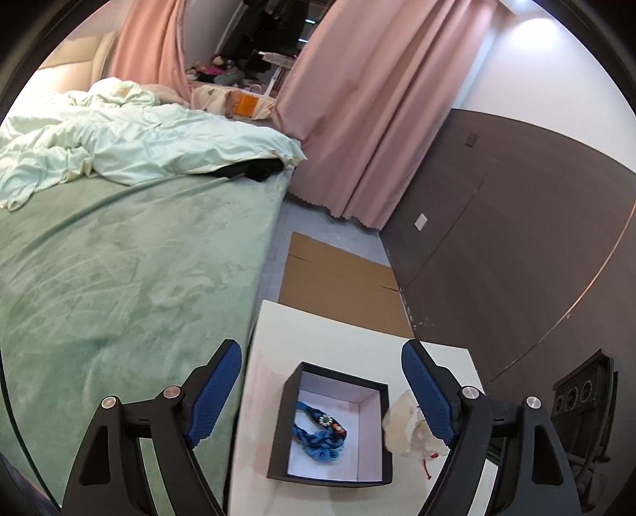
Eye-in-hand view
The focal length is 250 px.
I'm trying to figure out if pixel 178,247 or pixel 295,457 is closer to the camera. Which?

pixel 295,457

I'm trying to figure out if pixel 294,208 or pixel 428,309 is closer to the camera. Which?

pixel 428,309

I'm trying to figure out if pixel 402,318 or pixel 253,173 is closer to the camera. Which?

pixel 253,173

